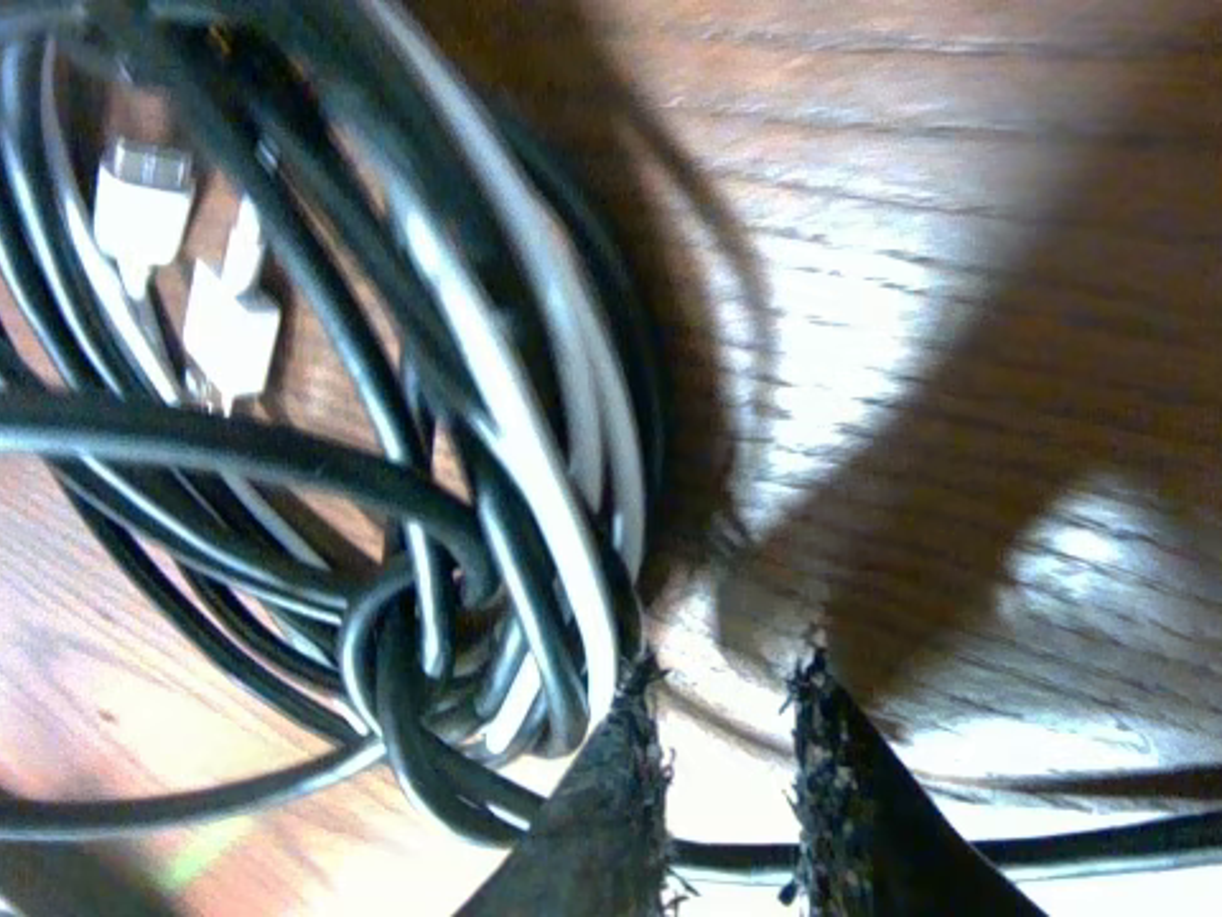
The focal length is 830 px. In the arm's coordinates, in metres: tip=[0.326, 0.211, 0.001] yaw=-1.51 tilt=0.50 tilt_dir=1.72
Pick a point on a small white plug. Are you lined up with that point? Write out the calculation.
Small white plug: pixel (146, 182)
Going straight down, the gripper lands at: (751, 689)
Error right in the picture ≈ -0.090 m
Error up in the picture ≈ 0.057 m
Picture right, in the arm's axes = (cos(yaw), sin(yaw)) = (cos(-1.51), sin(-1.51)) = (0.061, -0.998)
Picture up, in the arm's axes = (-sin(yaw), cos(yaw)) = (0.998, 0.061)
Move = error right × picture right + error up × picture up = -0.090 × (0.061, -0.998) + 0.057 × (0.998, 0.061) = (0.051, 0.093) m
Goal = tip + move = (0.326, 0.211) + (0.051, 0.093) = (0.377, 0.304) m
Distance to move = √(0.051² + 0.093²) = 0.106 m
Lined up (within 0.02 m)? 0.106 ≥ 0.02, so no
